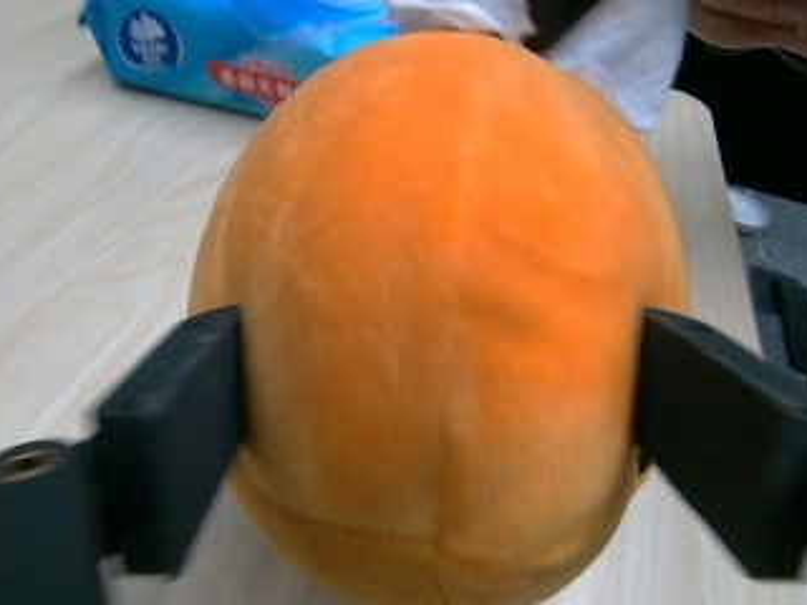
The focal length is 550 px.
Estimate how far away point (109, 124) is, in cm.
27.1
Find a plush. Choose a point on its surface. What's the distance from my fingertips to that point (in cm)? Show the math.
Where the fingertips would meet: pixel (434, 339), depth ~ 11.4 cm
Plush: pixel (442, 248), depth ~ 7.4 cm
Forward = object depth - fingertip depth = 7.4 - 11.4 = -4.0 cm
Right of the fingertips ~ -0.2 cm
Down from the fingertips ~ -1.5 cm
Distance = sqrt(forward**2 + right**2 + down**2) = sqrt((-4.0)**2 + (-0.2)**2 + (-1.5)**2) = 4.3 cm
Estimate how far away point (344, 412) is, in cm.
7.5
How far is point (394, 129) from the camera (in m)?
0.081
